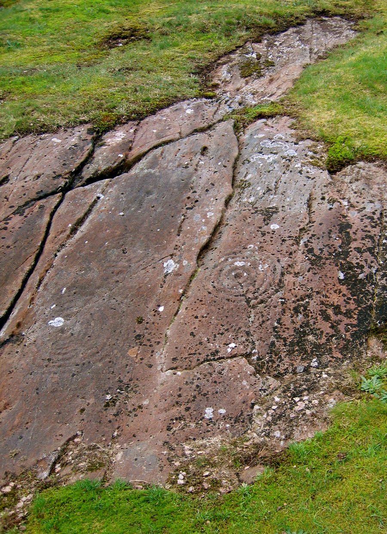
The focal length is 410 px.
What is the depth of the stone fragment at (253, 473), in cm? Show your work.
Opposite edges: (240, 481), (264, 467)
Physical span ≈ 28.7 cm
Apparent span = √((264 − 240)² + (481 − 467)²) = 28 px
Distance from the camera = focal length × physical span ÷ apparent span = 410 × 28.7 ÷ 28 = 420.2 cm
